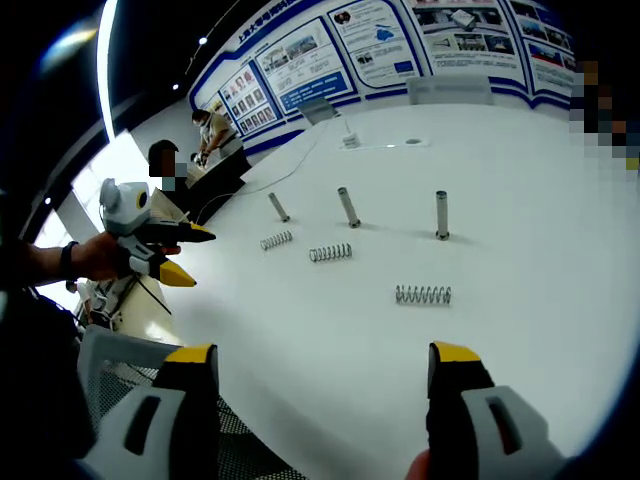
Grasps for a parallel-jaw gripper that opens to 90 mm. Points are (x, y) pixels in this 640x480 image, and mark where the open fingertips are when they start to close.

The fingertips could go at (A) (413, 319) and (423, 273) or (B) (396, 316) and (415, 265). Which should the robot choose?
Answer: A

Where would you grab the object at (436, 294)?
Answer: [[386, 291], [462, 296]]

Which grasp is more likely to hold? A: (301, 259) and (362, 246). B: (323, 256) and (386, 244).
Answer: A

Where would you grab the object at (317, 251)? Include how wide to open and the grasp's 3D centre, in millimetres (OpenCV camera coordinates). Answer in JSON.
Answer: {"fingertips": [[298, 258], [365, 246]], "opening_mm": 90, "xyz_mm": [8, 7, 262]}

